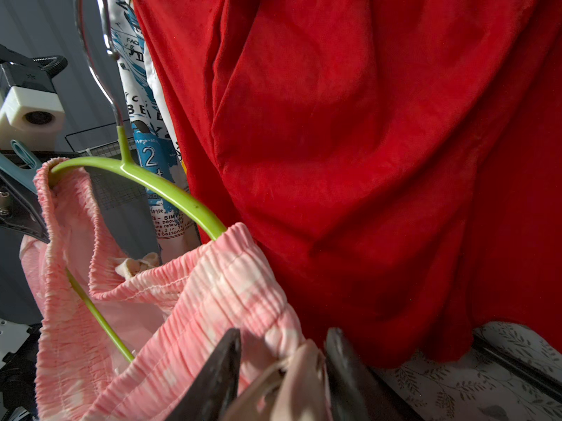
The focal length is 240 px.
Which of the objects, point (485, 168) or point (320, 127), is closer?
point (320, 127)

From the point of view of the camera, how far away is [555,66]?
200mm

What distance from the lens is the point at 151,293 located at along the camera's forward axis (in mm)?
158

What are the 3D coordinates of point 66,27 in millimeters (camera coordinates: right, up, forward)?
(-490, 392, 545)

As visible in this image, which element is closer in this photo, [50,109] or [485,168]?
[50,109]

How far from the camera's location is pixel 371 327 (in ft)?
1.09

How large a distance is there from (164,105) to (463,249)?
0.37 m

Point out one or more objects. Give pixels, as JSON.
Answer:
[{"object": "slip could drop hanger", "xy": [163, 186]}]

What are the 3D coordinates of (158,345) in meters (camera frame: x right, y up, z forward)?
(-0.062, -0.064, 0.122)

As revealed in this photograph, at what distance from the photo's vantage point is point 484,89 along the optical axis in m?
0.18

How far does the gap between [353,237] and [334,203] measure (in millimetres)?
55

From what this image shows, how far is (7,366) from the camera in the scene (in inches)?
15.27

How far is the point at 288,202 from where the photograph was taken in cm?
22.4

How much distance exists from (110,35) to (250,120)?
0.16 m

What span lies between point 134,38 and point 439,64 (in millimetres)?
277

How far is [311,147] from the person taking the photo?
21.0 cm

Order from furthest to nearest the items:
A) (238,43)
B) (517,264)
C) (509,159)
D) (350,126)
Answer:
(517,264) > (509,159) > (350,126) > (238,43)

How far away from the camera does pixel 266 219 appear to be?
24.1cm
